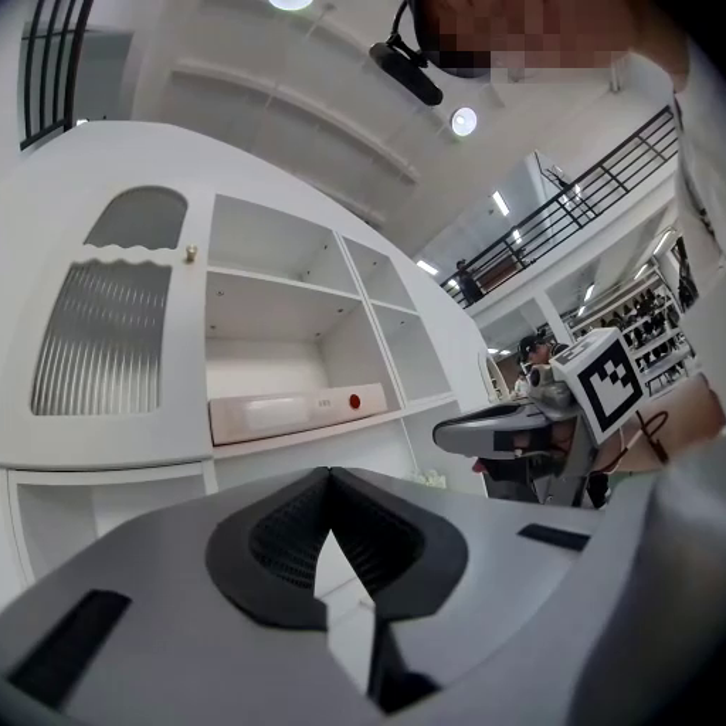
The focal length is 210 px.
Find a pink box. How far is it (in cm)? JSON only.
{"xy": [292, 416], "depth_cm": 29.5}
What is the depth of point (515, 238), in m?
3.26
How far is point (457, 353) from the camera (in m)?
1.41
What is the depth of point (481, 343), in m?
2.02
